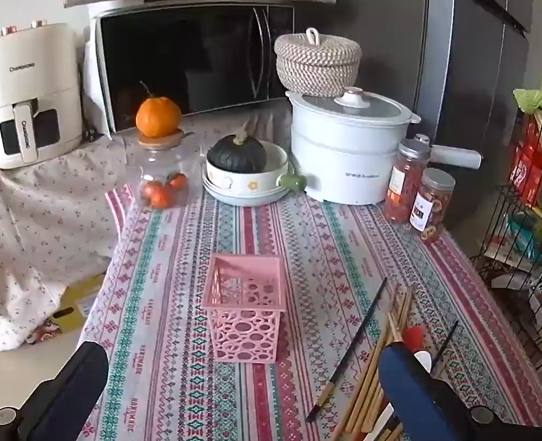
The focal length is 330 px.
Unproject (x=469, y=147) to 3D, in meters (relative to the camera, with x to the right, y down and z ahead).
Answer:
(0.626, -0.241, 0.893)

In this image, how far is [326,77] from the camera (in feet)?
1.862

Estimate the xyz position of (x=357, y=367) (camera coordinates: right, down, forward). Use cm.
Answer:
(10.3, 16.6, 34.7)

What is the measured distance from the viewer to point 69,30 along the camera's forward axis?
522mm

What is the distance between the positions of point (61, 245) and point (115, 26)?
0.501m

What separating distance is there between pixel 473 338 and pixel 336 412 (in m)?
0.224

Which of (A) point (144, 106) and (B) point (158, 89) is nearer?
(A) point (144, 106)

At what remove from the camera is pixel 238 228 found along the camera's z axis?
553 millimetres

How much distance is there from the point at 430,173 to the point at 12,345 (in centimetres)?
96.7

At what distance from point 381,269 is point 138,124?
0.471 metres

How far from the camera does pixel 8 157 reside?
1.716ft

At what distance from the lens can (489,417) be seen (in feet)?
0.204

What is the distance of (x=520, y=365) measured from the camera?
0.322m

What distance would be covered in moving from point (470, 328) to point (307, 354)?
0.240 metres

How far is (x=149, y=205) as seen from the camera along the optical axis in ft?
1.964

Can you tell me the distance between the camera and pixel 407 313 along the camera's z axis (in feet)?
1.334

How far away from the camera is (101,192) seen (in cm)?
67.9

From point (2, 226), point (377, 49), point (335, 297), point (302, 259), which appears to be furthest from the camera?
point (377, 49)

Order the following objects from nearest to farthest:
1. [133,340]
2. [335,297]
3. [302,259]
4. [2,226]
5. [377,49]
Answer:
[133,340] < [335,297] < [302,259] < [2,226] < [377,49]

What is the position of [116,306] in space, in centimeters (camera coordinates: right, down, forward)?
(-20.6, 11.2, 39.8)

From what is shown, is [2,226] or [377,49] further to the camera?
[377,49]

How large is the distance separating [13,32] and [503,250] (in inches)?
42.72

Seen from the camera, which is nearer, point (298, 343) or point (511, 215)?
point (298, 343)
